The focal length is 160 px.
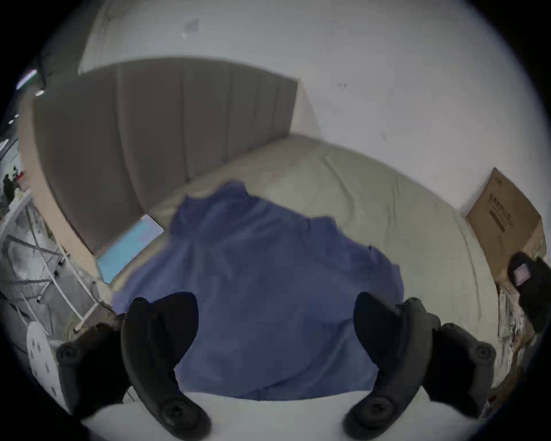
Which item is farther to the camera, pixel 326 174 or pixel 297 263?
pixel 326 174

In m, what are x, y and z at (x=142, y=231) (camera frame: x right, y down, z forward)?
(-0.258, 0.019, 0.247)

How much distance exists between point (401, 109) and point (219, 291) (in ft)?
3.79

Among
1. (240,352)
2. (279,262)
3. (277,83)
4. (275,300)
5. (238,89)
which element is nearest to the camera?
(240,352)

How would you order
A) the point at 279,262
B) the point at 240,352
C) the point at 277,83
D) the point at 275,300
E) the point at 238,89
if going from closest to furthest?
the point at 240,352, the point at 275,300, the point at 279,262, the point at 238,89, the point at 277,83

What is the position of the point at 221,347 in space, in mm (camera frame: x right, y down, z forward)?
(-67, 156, 155)

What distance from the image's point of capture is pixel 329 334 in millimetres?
185

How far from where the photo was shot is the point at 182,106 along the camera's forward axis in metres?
0.27

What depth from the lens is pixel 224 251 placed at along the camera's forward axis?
25.0cm

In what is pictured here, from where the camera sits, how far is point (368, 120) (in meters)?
0.74

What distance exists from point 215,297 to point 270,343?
0.10 metres

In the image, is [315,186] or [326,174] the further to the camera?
[326,174]

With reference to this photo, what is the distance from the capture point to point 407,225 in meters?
0.39

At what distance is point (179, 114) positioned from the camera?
0.27 metres

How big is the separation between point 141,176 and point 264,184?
11.83 inches

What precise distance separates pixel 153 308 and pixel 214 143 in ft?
1.55

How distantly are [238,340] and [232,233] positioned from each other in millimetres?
174

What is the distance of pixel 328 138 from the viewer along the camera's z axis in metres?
0.93

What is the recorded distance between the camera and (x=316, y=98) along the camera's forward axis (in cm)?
79.4

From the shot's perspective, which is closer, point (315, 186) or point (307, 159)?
point (315, 186)

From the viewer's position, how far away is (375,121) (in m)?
0.73

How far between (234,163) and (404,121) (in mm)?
978

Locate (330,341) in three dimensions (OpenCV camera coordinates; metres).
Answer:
(0.074, 0.165, 0.176)
